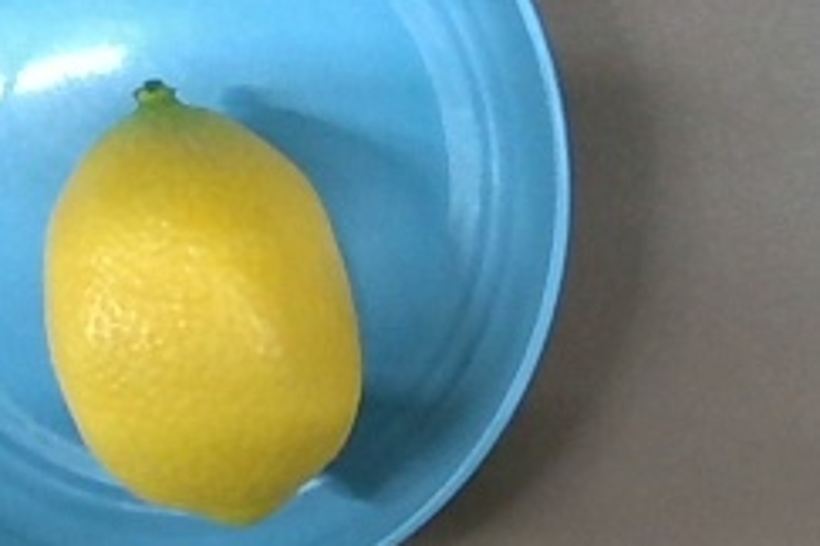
1. How broad is the lemon? Roughly is fine.
8 centimetres
2. Please tell me the depth of the lemon as seen from the camera. Roughly is fine.
25 centimetres
